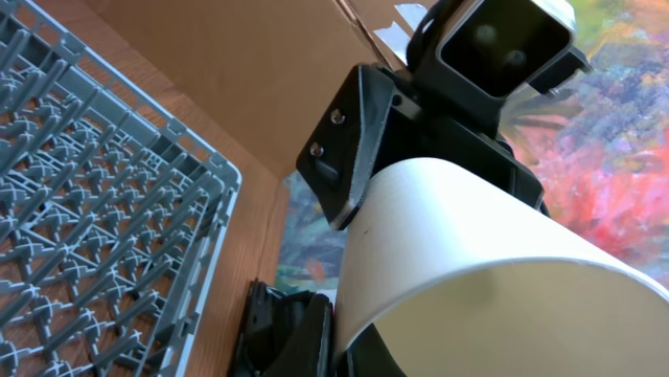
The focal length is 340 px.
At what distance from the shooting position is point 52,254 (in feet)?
1.340

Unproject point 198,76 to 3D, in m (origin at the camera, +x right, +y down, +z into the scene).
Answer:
(-0.342, -0.280, 0.842)

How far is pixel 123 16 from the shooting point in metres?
0.767

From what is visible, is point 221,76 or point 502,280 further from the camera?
point 221,76

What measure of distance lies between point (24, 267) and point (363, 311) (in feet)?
1.581

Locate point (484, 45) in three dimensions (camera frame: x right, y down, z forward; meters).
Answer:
(0.069, -0.066, 0.155)

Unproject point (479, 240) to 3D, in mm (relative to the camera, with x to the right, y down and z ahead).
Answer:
(29, 10, 68)

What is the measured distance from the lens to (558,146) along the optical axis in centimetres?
92.5

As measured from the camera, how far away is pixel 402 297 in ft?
0.206

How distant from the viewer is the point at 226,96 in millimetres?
873

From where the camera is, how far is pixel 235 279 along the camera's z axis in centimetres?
64.6

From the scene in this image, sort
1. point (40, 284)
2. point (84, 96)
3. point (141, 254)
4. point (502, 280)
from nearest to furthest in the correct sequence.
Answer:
point (502, 280) → point (40, 284) → point (141, 254) → point (84, 96)

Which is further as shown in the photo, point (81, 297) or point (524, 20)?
point (81, 297)

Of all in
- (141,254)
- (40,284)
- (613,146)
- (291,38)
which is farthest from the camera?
(613,146)

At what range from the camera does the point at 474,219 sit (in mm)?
78

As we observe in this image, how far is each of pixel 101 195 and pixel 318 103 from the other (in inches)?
21.52

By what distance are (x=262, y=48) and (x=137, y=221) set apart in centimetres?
50.0

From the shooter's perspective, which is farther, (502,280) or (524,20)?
(524,20)

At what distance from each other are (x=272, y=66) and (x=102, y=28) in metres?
0.380

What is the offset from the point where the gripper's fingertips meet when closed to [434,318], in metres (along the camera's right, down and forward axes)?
(0.036, 0.013, 0.026)

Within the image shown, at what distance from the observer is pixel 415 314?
0.122 metres

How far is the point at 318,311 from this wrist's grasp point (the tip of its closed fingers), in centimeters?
1.7

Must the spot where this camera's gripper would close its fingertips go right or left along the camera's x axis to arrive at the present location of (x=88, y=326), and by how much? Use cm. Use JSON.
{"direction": "left", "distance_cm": 29.0}

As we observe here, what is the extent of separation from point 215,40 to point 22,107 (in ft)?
1.402

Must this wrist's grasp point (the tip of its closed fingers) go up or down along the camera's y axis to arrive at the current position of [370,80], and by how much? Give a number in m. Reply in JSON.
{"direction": "up", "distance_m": 0.082}

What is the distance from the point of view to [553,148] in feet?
3.051

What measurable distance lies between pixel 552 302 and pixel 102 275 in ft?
1.667
